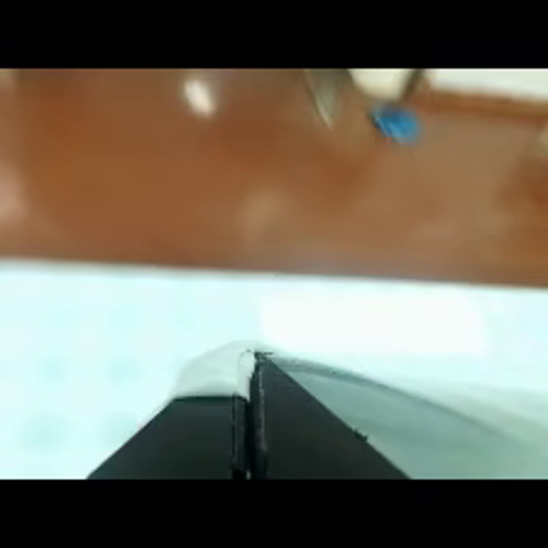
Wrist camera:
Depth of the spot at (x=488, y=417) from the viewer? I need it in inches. Approx. 30.0in
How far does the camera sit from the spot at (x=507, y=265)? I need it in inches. Approx. 38.7in
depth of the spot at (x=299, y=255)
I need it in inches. Approx. 34.1in
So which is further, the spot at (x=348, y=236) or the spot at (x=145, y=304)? The spot at (x=348, y=236)
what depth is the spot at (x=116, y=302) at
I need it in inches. Approx. 28.8in
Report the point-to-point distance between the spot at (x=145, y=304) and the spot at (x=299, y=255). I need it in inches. Approx. 9.8in
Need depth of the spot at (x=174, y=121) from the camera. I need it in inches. Approx. 39.6in
